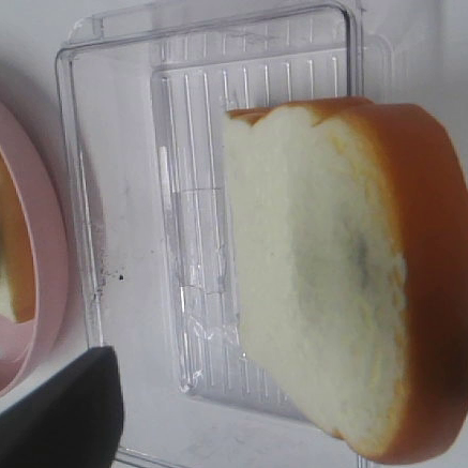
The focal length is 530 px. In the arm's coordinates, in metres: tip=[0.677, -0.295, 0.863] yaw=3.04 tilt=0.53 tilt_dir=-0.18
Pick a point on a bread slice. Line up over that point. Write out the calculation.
Bread slice: at (312, 299)
Spot straight below the gripper: (358, 308)
Error right in the picture ≈ -0.020 m
Error up in the picture ≈ -0.006 m
Picture right, in the arm's axes = (cos(yaw), sin(yaw)) = (cos(3.04), sin(3.04)) = (-0.995, 0.101)
Picture up, in the arm's axes = (-sin(yaw), cos(yaw)) = (-0.101, -0.995)
Move = error right * picture right + error up * picture up = -0.020 * (-0.995, 0.101) + (-0.006) * (-0.101, -0.995) = (0.021, 0.004) m
Target = tip + move = (0.677, -0.295) + (0.021, 0.004) = (0.698, -0.291) m
Length of the move = sqrt(0.021^2 + 0.004^2) = 0.021 m
Lined up to begin with (within 0.02 m)? 0.021 >= 0.02, so no
